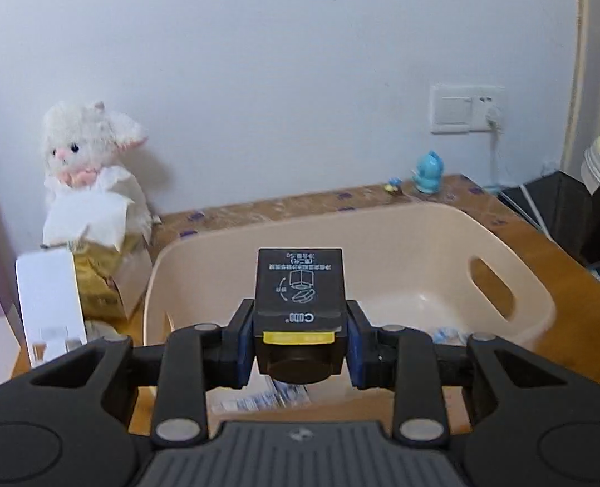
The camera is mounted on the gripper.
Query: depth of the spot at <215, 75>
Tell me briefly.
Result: It's 23.2 in away.
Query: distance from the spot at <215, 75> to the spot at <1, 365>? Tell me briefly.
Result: roughly 25.8 in
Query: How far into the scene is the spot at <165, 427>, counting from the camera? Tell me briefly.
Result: About 2.5 in.
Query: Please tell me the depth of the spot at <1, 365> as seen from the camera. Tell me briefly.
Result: About 24.0 in.
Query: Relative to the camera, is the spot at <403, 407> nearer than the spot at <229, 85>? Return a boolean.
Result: true
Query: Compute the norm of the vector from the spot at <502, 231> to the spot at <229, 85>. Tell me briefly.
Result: About 19.0 in apart.
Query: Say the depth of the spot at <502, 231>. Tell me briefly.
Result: Somewhere near 23.3 in.
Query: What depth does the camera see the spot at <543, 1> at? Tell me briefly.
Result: That's 24.8 in.
